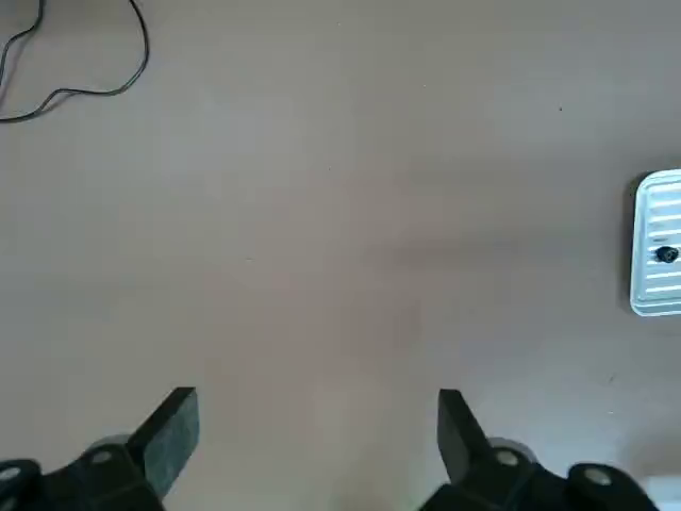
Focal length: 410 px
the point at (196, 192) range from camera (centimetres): 55.6
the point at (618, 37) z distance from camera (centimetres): 49.2
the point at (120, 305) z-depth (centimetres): 60.1
